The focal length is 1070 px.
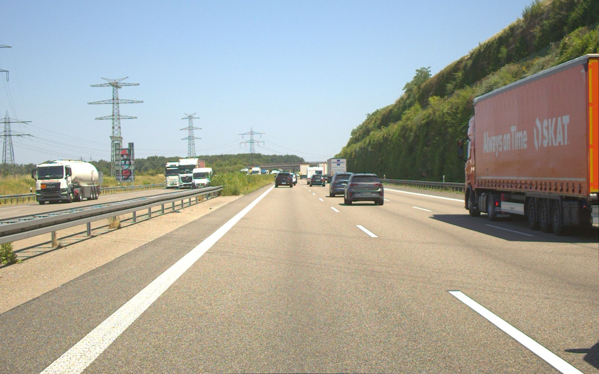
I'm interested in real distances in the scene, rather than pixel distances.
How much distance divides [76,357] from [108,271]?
7.51 meters

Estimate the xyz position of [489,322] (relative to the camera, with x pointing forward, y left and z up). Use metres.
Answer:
(10.95, -1.97, -1.42)

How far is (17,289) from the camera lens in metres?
14.1

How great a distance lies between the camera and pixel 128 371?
8258 mm

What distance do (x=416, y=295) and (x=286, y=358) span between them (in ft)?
15.9

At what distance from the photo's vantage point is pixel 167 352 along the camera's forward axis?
909 centimetres

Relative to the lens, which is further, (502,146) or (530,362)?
(502,146)

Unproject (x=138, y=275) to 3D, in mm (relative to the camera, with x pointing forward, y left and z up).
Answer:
(15814, 2346, -1361)

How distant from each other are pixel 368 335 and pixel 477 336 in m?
1.02

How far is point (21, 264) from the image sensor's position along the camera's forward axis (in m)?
18.2

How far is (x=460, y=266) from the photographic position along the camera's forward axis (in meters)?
17.4

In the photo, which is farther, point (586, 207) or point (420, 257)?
point (586, 207)

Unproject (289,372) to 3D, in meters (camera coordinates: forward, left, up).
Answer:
(8.16, 0.06, -1.44)

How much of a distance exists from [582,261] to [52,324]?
10.7 meters

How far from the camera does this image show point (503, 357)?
8893 mm

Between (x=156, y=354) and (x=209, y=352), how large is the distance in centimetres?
46

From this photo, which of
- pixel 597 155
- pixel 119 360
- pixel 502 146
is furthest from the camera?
pixel 502 146

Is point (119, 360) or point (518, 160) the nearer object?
point (119, 360)

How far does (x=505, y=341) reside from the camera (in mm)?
9684

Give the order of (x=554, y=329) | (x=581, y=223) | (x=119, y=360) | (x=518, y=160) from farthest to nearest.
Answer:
(x=518, y=160) → (x=581, y=223) → (x=554, y=329) → (x=119, y=360)

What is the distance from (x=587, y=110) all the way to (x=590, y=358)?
50.6ft

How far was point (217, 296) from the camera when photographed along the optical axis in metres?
13.2

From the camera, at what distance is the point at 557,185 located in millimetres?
26087
